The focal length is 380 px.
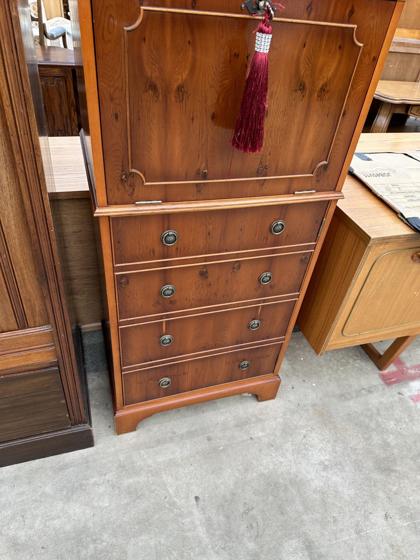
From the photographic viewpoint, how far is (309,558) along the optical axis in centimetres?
134

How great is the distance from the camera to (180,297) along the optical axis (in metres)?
1.29

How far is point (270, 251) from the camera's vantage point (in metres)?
1.28

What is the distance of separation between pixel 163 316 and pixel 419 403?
4.82ft

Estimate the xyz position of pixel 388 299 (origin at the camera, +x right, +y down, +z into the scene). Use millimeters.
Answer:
(752, 82, 1589)

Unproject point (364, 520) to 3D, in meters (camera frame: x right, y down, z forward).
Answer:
(0.60, 0.93, 1.46)

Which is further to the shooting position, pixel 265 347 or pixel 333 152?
pixel 265 347

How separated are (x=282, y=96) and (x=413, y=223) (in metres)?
0.74

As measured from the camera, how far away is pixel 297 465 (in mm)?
1605

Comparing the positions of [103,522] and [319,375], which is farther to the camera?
[319,375]

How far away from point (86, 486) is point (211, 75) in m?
1.49

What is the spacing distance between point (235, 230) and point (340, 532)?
1.21 metres

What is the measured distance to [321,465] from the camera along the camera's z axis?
1.61 meters

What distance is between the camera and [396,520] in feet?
4.84

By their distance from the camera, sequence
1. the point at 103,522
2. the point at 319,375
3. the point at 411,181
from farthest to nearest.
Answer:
the point at 319,375 > the point at 411,181 > the point at 103,522

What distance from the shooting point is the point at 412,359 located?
217 cm

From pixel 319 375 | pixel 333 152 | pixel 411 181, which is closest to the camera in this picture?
pixel 333 152

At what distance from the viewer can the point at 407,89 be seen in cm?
391

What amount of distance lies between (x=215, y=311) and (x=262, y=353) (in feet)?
1.26

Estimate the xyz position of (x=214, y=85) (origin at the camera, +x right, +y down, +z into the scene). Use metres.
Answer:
(0.01, -0.47, 0.90)

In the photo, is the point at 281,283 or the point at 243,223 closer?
the point at 243,223

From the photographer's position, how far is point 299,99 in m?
0.99

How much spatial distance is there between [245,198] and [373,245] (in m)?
0.56
